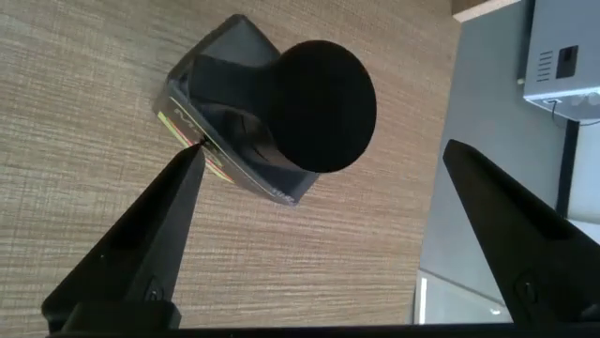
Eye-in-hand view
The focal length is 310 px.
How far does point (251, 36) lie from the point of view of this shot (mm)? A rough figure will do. 101 millimetres
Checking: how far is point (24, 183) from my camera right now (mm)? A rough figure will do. 150 millimetres
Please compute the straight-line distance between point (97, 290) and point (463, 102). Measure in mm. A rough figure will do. 1689 millimetres
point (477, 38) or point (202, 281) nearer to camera Point (202, 281)
